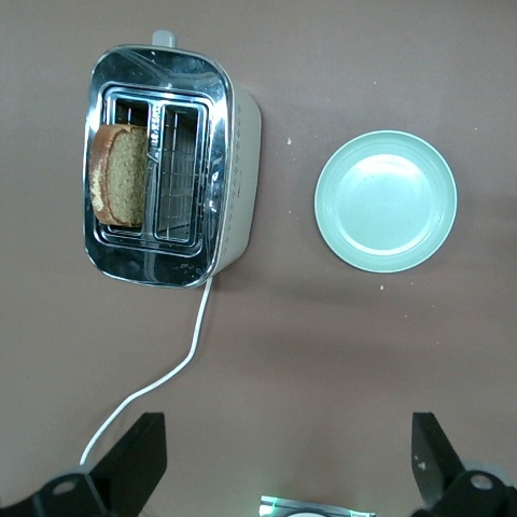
Quick one: is the bread slice seen at (117, 150) under 10 cm wide? Return JSON.
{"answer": true}
In the real world, how long is the bread slice seen at (117, 150)? Answer in centimetres. Return JSON.
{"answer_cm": 9.9}
The plate seen at (386, 191): how wide? Answer in centimetres. Return JSON.
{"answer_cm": 19.9}
What distance separates the toaster seen at (199, 119) from the camera? Answer in centimetres. Return JSON.
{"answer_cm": 42.2}
What is the direct line distance between the toaster seen at (199, 119) and the bread slice seen at (117, 150)? Answer in centimetres. Return JSON.
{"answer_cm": 8.6}
